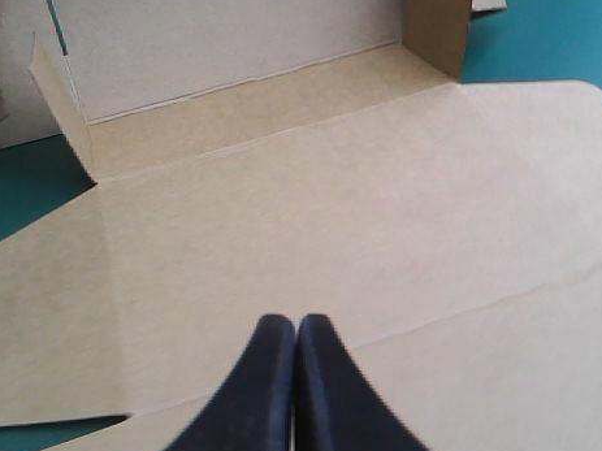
### Can you tell if the spot at (x=170, y=420) is closer to the camera than the spot at pixel (x=302, y=235)? (yes/no)
Yes.

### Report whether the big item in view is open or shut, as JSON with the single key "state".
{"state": "open"}

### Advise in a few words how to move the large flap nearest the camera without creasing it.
Push gently along its edge

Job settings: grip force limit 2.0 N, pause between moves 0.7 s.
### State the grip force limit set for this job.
2.0 N

### Is the spot at (x=567, y=283) at less than 7 in from the camera? (yes/no)
No.

### What's the distance to the spot at (x=598, y=77) from the camera position?
20.4 in.

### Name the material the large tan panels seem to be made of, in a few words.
Brown cardboard

